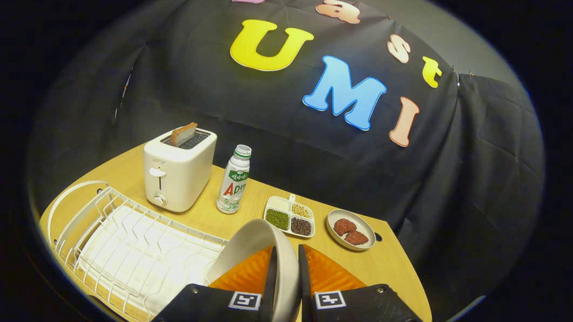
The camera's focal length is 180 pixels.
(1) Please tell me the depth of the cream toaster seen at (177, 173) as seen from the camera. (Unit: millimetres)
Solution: 298 mm
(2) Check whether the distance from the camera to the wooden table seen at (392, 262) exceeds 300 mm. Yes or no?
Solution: yes
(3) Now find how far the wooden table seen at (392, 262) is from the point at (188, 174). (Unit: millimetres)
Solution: 659 mm
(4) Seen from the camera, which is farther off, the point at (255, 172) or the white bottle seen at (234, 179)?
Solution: the point at (255, 172)
